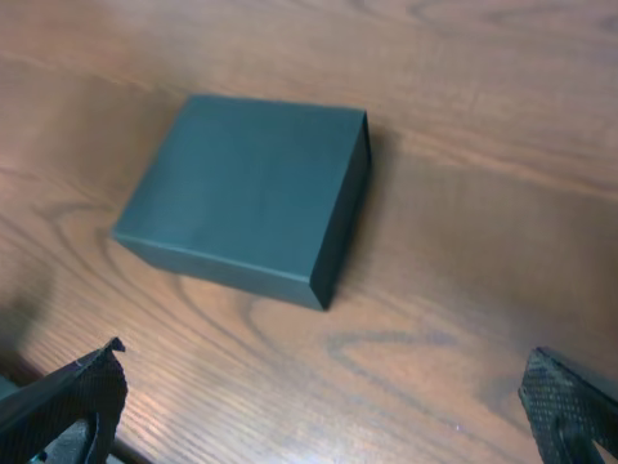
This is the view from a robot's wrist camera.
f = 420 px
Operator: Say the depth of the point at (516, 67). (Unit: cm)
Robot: 48.7 centimetres.
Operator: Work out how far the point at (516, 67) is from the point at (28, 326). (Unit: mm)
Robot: 631 millimetres.
